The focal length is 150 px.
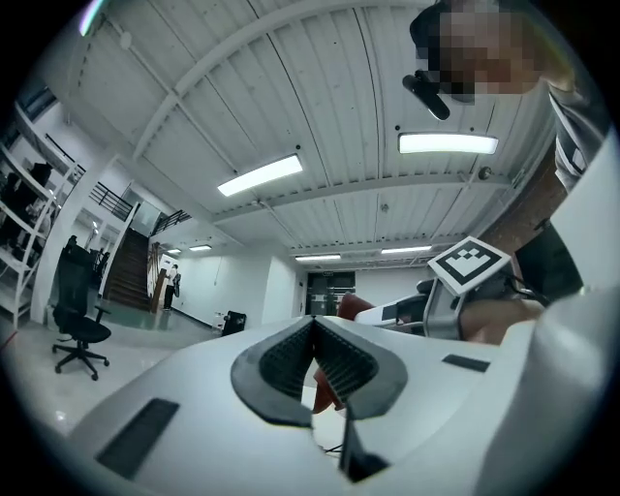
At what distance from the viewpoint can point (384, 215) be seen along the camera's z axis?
2621 mm

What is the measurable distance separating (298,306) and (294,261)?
155.8cm

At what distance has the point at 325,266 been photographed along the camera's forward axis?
4.963 metres

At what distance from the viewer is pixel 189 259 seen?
4.405 m

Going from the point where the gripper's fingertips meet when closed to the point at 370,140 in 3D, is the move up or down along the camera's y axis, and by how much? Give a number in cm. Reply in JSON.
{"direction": "up", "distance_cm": 128.7}

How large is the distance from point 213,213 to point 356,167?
9.818 ft

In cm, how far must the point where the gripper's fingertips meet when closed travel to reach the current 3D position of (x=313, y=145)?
192.2

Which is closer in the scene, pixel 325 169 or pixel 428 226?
pixel 325 169

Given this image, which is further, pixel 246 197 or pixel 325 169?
pixel 246 197

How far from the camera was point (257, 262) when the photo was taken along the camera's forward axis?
139.19 inches

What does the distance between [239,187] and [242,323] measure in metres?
2.791

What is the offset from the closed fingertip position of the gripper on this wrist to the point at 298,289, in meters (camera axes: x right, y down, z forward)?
(-0.409, 1.384, 4.586)

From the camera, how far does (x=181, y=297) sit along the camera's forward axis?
376.7 centimetres

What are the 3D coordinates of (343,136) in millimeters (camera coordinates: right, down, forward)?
(371, -1260, 1424)

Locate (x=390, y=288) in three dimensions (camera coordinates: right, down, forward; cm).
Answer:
(259.1, 138.1, 430.0)

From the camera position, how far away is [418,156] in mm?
1466

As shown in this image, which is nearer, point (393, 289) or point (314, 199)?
point (314, 199)

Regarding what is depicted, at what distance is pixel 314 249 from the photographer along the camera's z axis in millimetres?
4017

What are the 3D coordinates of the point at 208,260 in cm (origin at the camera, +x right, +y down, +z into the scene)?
(-323.9, 45.6, 407.1)

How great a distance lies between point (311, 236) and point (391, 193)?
81.21 inches

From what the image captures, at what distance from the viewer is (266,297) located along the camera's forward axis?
3.131 metres

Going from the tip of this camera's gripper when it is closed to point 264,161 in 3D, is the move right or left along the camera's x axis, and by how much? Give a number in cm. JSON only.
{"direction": "left", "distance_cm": 62.9}

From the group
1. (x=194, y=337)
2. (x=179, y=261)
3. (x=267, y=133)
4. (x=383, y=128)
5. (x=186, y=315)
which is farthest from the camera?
(x=179, y=261)

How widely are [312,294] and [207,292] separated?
10.998 feet

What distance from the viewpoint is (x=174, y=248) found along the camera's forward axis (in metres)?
4.333

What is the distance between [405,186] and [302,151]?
4.769ft

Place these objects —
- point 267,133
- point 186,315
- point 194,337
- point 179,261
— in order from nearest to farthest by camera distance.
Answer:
1. point 267,133
2. point 194,337
3. point 186,315
4. point 179,261
